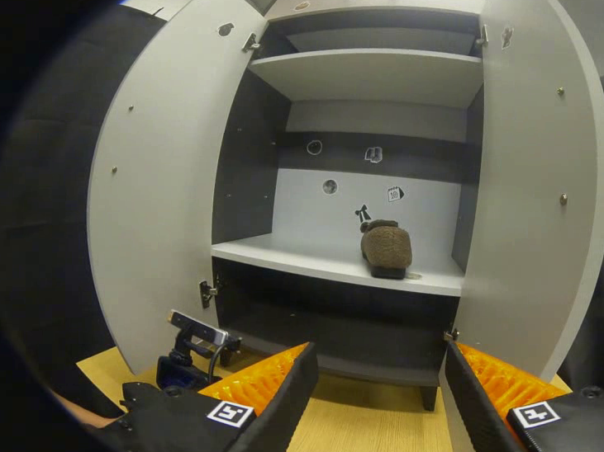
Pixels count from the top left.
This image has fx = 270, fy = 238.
**How far is point column 397, row 80 from point column 268, row 390 in centimeters?**
61.9 cm.

**What's the camera's distance to point column 397, row 80 in centimeters?**
47.3 cm.

**Guess how far point column 408, row 212 is from the lens. (in centimeters)**
61.0 cm.

